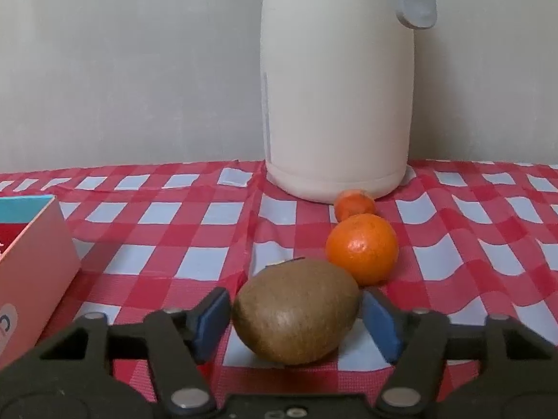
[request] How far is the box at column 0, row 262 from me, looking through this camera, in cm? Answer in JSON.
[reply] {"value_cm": 13.7}
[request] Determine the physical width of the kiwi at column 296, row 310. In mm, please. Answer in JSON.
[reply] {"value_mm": 52}
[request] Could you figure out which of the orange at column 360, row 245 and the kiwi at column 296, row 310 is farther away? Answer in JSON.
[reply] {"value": "orange"}
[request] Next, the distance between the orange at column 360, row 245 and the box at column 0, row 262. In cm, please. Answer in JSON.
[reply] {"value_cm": 19.6}
